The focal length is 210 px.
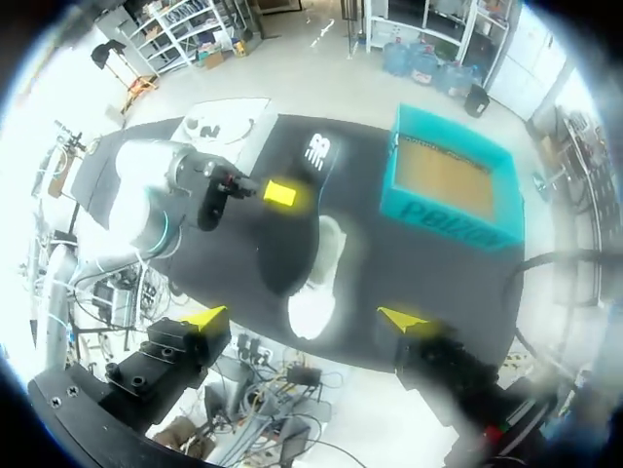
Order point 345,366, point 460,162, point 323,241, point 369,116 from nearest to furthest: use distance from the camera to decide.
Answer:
point 323,241, point 460,162, point 345,366, point 369,116

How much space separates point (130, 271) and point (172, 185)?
6.329ft

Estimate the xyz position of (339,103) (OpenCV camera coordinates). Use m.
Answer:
(0.318, -1.231, 1.610)

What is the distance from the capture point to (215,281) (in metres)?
0.557

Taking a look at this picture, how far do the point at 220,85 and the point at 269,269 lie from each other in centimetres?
291.4

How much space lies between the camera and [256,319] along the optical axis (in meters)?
0.512

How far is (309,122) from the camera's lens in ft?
2.058

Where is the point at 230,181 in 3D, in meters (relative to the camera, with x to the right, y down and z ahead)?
(-0.104, -0.076, 0.266)

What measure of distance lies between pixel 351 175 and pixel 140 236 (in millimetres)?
540

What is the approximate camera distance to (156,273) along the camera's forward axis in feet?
4.854

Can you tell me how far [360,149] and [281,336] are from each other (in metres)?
0.581

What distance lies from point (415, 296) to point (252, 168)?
0.604m

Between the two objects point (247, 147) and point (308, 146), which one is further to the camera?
point (247, 147)

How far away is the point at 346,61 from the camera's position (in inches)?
69.40

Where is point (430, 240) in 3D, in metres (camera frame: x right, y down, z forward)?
(0.338, 0.011, 0.480)

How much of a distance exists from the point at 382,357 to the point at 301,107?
1974mm

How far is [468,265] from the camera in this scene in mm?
442

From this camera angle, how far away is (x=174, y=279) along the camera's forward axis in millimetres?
585

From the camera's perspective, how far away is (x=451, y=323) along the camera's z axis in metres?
0.419

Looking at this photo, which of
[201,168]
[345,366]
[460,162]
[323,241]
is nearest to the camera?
[201,168]

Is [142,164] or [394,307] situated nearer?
[142,164]

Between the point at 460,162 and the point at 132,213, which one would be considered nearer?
the point at 132,213

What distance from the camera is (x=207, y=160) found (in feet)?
0.853
